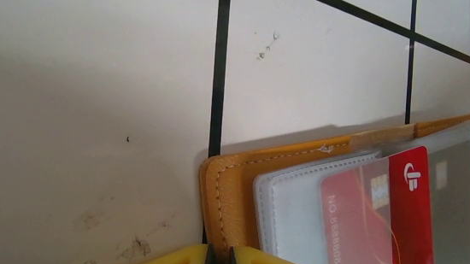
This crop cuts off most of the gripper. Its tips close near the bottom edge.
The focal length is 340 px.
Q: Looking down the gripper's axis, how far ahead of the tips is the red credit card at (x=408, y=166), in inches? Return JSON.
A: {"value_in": 1.4}
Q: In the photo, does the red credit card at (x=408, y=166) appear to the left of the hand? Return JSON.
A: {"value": false}
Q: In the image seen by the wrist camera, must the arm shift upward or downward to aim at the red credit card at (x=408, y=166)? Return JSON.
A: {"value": "up"}
